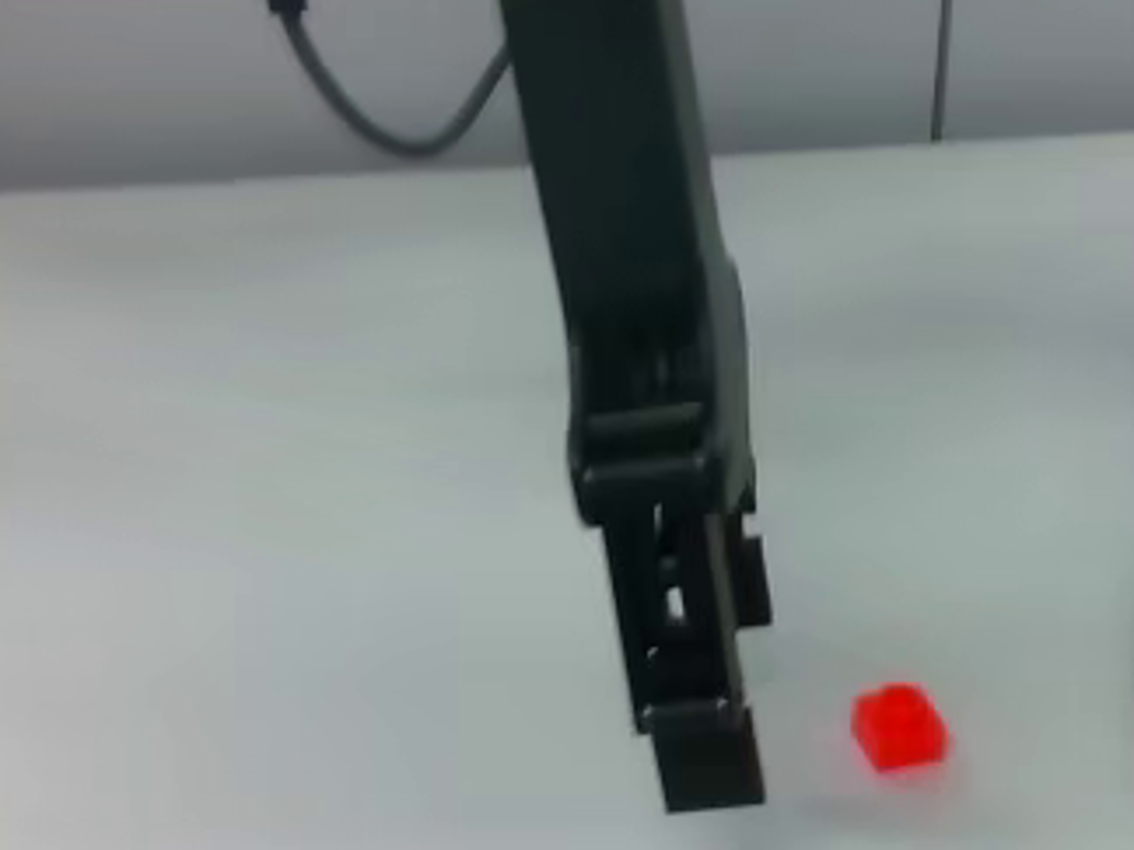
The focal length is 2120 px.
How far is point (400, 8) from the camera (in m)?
0.686
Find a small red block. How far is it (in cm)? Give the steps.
Pixel: (897, 722)
Edges: (880, 691), (919, 769)
Span in pixels = √((919 − 880)² + (769 − 691)²) = 87 px
Physical span ≈ 1.8 cm
Depth = focal length × physical span ÷ span in pixels = 2120 × 1.8 ÷ 87 = 43.9 cm
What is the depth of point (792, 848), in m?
0.427
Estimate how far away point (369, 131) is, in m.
0.704
